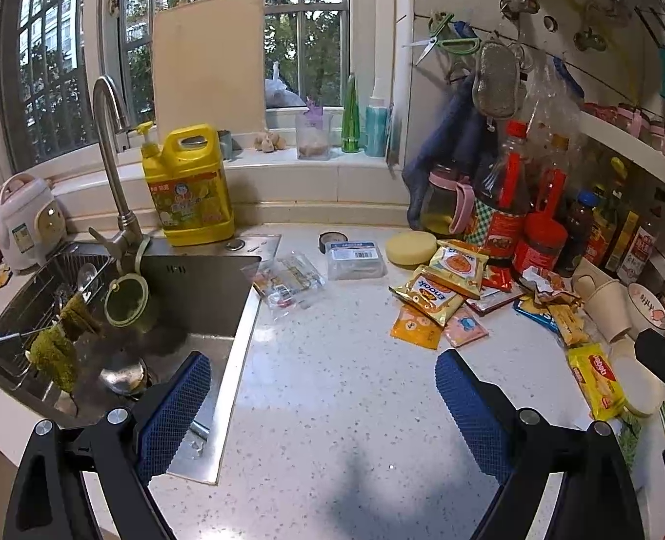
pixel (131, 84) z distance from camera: 25.7 inches
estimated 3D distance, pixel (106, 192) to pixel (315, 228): 20.6 inches
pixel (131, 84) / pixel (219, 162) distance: 24.6 inches
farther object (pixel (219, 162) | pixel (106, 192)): pixel (106, 192)
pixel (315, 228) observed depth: 23.1 inches
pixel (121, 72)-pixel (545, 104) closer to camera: pixel (545, 104)
